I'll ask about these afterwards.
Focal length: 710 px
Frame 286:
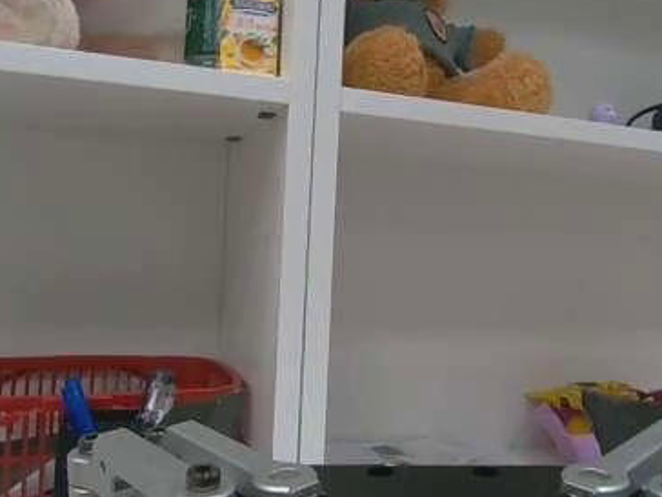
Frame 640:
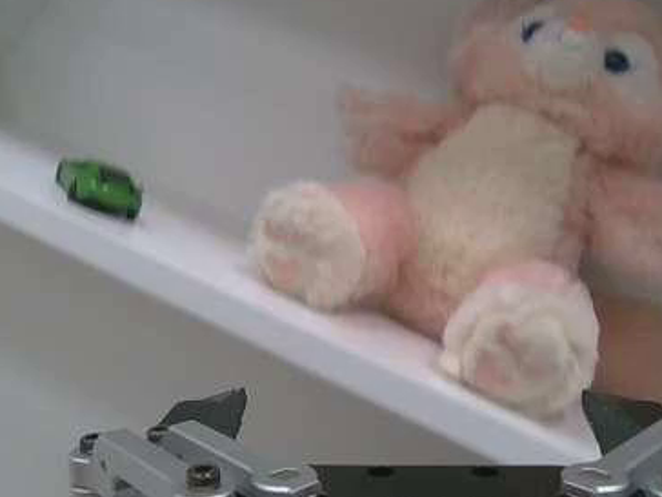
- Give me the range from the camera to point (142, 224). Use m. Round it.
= 0.43
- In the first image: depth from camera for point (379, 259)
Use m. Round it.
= 0.78
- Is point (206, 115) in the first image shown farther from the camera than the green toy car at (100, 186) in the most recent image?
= Yes
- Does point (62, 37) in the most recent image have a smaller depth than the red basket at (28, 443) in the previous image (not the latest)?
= No
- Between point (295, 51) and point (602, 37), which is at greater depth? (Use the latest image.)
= point (295, 51)
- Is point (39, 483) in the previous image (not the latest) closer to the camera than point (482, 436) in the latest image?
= No
